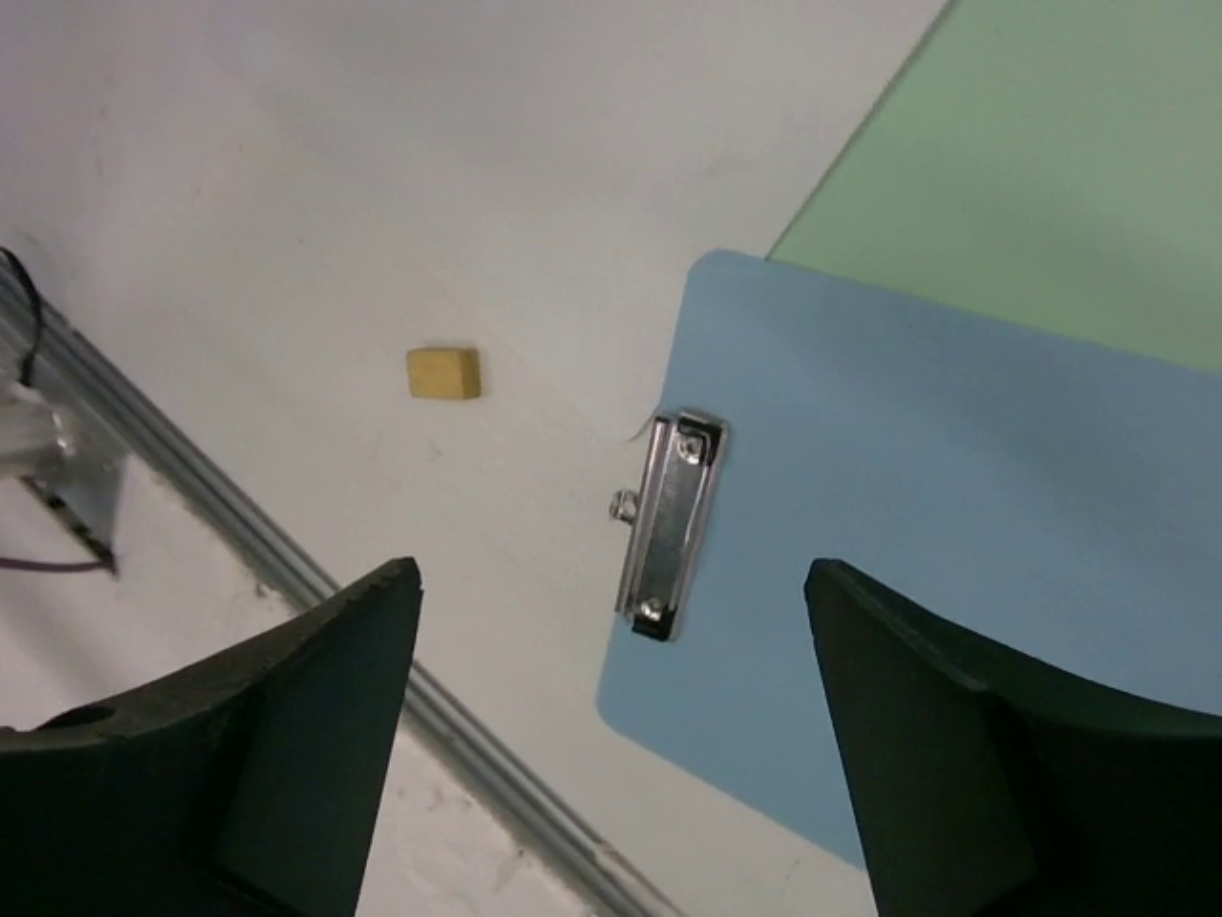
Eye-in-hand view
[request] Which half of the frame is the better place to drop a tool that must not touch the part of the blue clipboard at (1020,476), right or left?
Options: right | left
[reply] left
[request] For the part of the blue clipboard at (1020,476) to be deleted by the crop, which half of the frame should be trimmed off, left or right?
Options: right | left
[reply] right
